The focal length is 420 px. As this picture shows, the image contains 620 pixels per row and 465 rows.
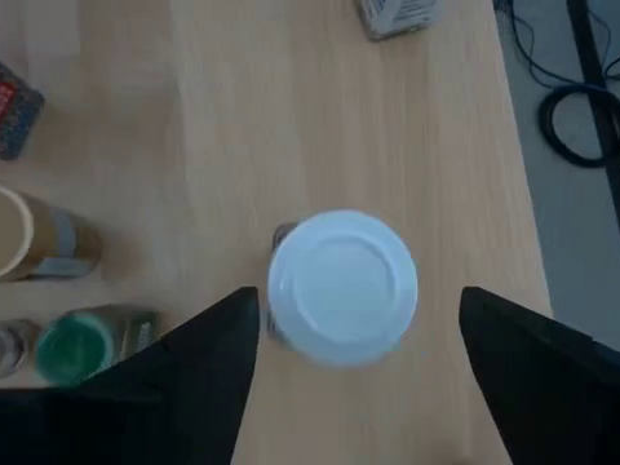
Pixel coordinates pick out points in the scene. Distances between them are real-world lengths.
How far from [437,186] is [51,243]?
0.240 m

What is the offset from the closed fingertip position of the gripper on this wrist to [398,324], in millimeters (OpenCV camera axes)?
(9, 6, 3)

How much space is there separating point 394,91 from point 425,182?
57 mm

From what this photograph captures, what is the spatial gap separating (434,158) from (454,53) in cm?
6.8

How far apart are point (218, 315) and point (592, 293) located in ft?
4.804

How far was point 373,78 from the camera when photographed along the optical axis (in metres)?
0.242

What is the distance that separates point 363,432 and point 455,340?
69 millimetres

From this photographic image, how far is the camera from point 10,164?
0.359 meters

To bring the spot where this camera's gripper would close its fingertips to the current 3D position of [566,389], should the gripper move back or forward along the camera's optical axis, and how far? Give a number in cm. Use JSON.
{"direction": "back", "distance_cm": 4.3}

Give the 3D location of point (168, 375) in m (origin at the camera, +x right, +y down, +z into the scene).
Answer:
(-0.021, 0.021, 0.063)

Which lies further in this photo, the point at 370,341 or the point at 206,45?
the point at 206,45

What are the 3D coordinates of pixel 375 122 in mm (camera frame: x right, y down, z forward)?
(37, -63, 238)

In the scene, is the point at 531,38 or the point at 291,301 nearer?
the point at 291,301

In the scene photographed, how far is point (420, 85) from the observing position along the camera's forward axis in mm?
244

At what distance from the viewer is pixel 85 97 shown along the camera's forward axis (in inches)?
14.69

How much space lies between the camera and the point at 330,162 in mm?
232

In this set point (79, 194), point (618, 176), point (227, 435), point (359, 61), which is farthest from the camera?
point (618, 176)

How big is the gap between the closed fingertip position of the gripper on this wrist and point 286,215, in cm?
12.4

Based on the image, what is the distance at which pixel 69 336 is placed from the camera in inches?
9.64

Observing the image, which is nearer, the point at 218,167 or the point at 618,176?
the point at 218,167

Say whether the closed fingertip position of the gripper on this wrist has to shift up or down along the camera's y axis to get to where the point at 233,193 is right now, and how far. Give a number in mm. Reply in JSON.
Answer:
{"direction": "up", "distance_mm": 40}

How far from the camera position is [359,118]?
0.779 ft

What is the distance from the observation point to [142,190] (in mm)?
368

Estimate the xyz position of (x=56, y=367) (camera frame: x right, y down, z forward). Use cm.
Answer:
(-14.5, 7.7, 24.2)

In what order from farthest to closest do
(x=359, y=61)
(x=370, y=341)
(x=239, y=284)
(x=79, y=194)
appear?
(x=79, y=194) → (x=359, y=61) → (x=239, y=284) → (x=370, y=341)

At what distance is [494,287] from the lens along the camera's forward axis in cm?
23.1

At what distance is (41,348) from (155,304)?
117 mm
